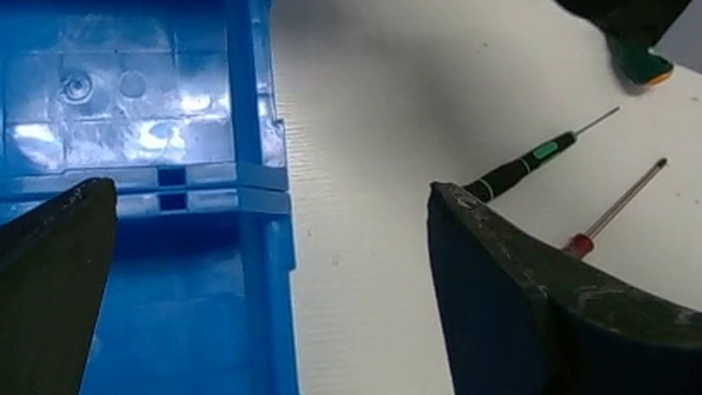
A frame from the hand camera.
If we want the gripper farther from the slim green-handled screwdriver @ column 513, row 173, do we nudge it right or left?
Left.
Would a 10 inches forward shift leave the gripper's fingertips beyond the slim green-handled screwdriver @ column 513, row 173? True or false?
True.
